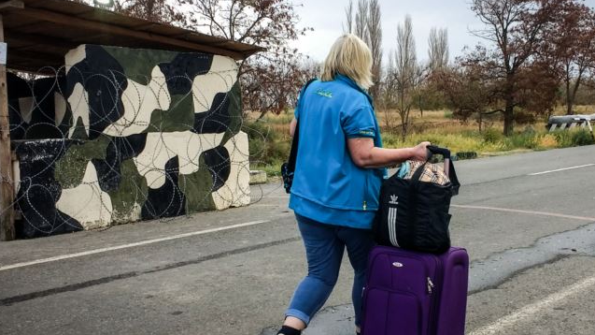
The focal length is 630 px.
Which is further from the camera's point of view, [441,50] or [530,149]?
[441,50]

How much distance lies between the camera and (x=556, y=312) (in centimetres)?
448

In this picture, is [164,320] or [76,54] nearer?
[164,320]

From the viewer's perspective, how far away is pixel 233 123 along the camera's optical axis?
10.5m

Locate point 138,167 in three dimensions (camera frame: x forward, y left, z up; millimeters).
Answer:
(9349, 2281, -2)

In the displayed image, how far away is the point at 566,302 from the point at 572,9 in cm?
3087

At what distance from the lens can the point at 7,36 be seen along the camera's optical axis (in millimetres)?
9669

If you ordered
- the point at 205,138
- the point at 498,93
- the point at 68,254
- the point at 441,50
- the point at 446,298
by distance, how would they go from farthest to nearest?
1. the point at 441,50
2. the point at 498,93
3. the point at 205,138
4. the point at 68,254
5. the point at 446,298

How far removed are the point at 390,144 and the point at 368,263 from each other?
20.5m

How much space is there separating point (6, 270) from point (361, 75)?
4611mm

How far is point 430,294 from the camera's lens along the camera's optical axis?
9.89 ft

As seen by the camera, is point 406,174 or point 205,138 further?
point 205,138

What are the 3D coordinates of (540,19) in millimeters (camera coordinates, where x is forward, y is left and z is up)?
(31676, -12456, 7600)

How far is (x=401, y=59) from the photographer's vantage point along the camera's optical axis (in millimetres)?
41204

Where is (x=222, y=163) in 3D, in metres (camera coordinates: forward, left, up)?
(10.35, 1.20, 0.06)

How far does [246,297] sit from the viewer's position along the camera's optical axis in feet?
17.0

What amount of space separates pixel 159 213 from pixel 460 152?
43.4 ft

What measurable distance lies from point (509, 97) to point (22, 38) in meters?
25.9

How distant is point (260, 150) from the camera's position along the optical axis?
57.0 ft

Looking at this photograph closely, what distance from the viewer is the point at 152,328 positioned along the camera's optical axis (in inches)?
178

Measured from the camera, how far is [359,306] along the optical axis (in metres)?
3.48

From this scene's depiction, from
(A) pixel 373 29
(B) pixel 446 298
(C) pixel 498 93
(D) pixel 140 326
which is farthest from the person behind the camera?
(A) pixel 373 29

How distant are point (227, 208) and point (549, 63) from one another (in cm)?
2530
